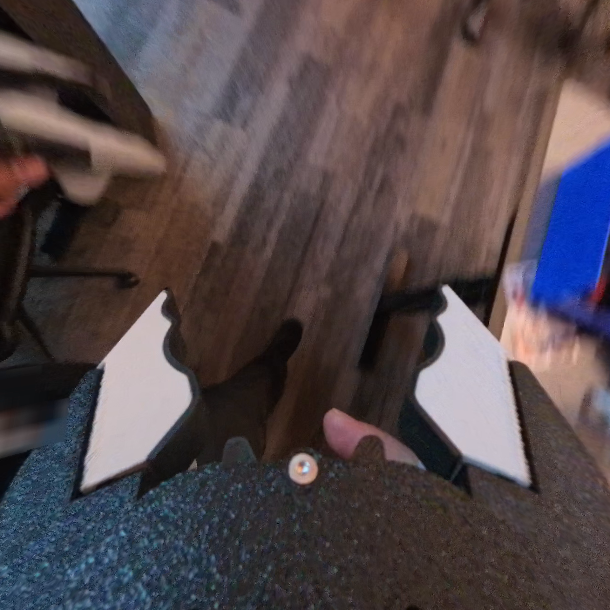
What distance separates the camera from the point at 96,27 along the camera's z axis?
1066 mm

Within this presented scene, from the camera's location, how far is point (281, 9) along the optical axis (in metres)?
1.222

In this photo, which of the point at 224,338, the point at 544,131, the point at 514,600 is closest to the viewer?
the point at 514,600

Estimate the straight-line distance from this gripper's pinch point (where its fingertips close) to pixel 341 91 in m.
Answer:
1.507

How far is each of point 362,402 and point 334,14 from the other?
6.149 ft

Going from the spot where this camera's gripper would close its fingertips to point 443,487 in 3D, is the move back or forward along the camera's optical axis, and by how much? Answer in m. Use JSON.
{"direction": "back", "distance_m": 0.104}

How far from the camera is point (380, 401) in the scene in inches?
44.92

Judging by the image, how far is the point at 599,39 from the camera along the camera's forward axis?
155.7 centimetres

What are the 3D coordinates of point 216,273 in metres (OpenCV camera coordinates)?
(-0.370, -0.131, 1.070)

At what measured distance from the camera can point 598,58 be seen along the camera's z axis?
1.545m

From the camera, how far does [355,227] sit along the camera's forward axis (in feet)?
3.925

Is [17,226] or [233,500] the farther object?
[17,226]

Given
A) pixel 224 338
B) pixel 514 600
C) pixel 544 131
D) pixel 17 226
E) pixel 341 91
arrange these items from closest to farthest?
pixel 514 600, pixel 544 131, pixel 17 226, pixel 224 338, pixel 341 91

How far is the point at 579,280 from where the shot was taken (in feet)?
1.277

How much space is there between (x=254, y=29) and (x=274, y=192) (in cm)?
78.4

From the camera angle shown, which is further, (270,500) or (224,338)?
(224,338)

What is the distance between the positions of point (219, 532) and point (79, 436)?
43 mm

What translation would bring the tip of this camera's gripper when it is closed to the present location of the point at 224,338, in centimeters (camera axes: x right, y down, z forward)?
(-33.1, 15.3, 89.9)

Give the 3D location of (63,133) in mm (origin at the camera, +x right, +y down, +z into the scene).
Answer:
(-157, -111, 166)

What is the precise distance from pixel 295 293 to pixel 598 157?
894 millimetres

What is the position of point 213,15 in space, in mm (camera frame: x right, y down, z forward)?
(-417, -1311, 1160)

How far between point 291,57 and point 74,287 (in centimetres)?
139.4

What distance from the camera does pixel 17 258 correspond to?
0.634 m

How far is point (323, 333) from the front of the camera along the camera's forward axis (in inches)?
44.28

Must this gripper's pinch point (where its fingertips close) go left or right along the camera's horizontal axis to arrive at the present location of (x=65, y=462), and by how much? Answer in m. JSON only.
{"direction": "left", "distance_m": 0.052}

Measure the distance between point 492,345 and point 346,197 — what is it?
4.058ft

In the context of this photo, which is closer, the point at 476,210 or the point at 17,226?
the point at 17,226
